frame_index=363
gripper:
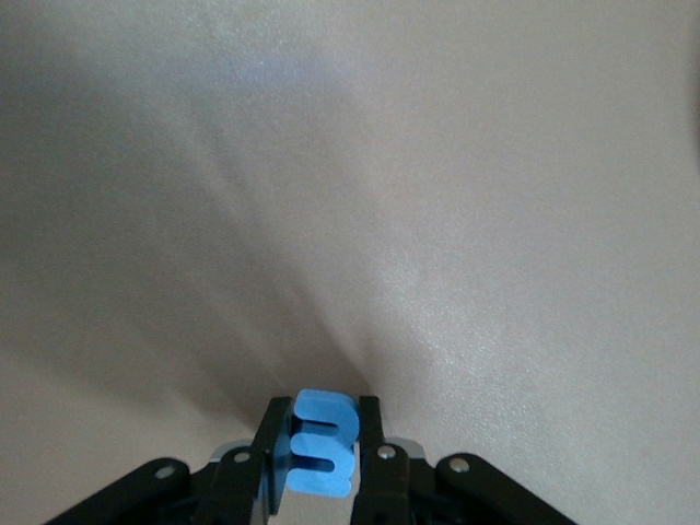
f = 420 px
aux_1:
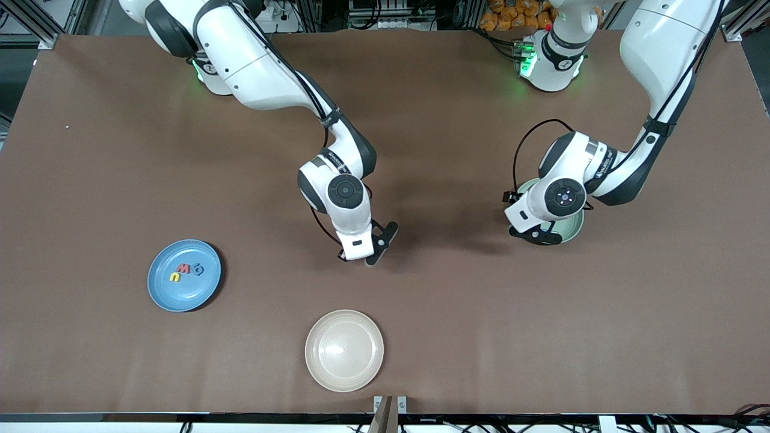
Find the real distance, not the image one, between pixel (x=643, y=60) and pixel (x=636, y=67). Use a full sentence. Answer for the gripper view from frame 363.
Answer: Measured in 3D, the distance from pixel (x=643, y=60) to pixel (x=636, y=67) is 0.4 cm.
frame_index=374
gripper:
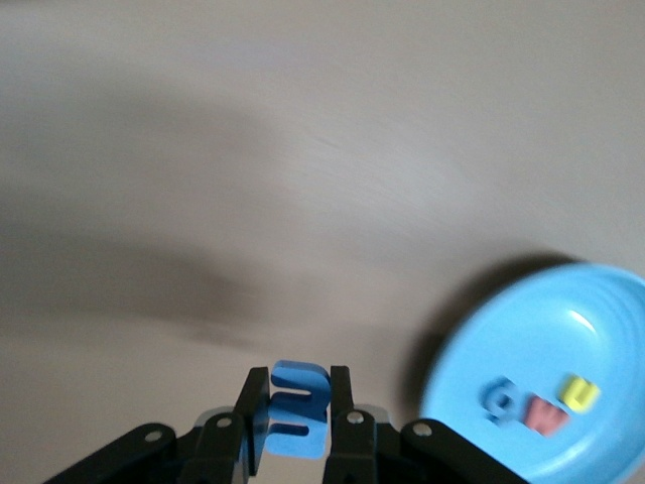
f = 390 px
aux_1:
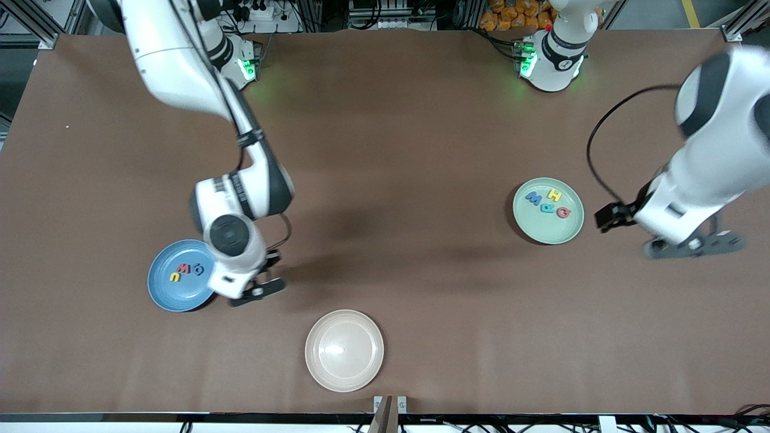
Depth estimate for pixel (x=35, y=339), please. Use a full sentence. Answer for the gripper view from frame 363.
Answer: The estimated depth of pixel (x=35, y=339) from the camera is 15.0 cm.
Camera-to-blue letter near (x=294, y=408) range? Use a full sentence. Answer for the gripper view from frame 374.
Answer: The distance from the camera to the blue letter near (x=294, y=408) is 14.5 cm.
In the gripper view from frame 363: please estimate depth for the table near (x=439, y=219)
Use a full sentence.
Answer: Looking through the camera, the table near (x=439, y=219) is about 15.4 cm away.
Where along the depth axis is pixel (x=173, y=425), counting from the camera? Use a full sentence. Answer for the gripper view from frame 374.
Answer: Pixel (x=173, y=425) sits 24.1 cm from the camera.
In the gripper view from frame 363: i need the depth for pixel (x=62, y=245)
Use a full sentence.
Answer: Pixel (x=62, y=245) is at a depth of 14.8 cm.
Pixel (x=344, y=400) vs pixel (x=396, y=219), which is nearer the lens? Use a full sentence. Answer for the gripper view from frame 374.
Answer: In the comparison between pixel (x=344, y=400) and pixel (x=396, y=219), the closer to the camera is pixel (x=344, y=400).
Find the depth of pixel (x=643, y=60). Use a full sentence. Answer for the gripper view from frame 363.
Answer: In camera coordinates, pixel (x=643, y=60) has a depth of 15.3 cm.
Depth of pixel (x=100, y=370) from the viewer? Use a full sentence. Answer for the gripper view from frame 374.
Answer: Pixel (x=100, y=370) is at a depth of 22.4 cm.
